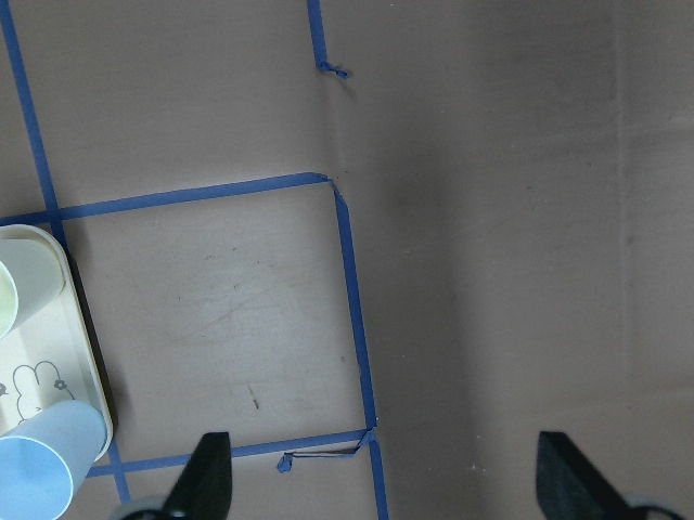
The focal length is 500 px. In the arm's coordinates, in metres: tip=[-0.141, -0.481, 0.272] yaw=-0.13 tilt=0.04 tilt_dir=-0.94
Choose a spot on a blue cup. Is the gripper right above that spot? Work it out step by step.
Blue cup: at (39, 478)
Going straight down, the gripper lands at: (356, 281)
Error right in the image ≈ -0.273 m
Error up in the image ≈ -0.158 m
Image right, in the arm's axes = (cos(yaw), sin(yaw)) = (cos(-0.13), sin(-0.13)) = (0.992, -0.130)
Image up, in the arm's axes = (-sin(yaw), cos(yaw)) = (0.130, 0.992)
Move = error right · image right + error up · image up = -0.273 · (0.992, -0.130) + (-0.158) · (0.130, 0.992) = (-0.291, -0.121) m
New position = tip + move = (-0.141, -0.481) + (-0.291, -0.121) = (-0.432, -0.602) m
Length of the move = √((-0.291)² + (-0.121)²) = 0.315 m
Lined up (within 0.02 m)? 0.315 ≥ 0.02, so no
